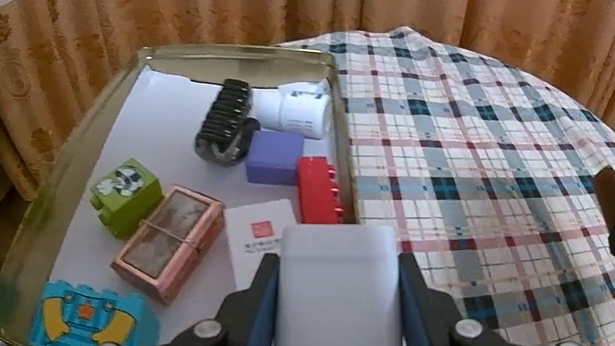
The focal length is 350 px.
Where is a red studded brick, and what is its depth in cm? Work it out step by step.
Position in the image: (318, 189)
Opposite edges: (297, 191), (337, 188)
Size in pixels = √((337 - 297)² + (191 - 188)²) = 40 px
True size ≈ 2.4 cm
Distance from the camera = focal length × true size / size in pixels = 350 × 2.4 / 40 = 21.0 cm
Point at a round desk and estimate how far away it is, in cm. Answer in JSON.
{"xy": [491, 174], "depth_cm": 28.3}
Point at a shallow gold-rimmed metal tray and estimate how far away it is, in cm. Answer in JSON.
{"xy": [63, 179], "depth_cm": 18.1}
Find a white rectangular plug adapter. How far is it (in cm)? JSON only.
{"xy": [337, 299], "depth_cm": 9.9}
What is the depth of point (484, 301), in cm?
20.1
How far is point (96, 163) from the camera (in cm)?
22.8
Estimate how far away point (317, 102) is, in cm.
26.1
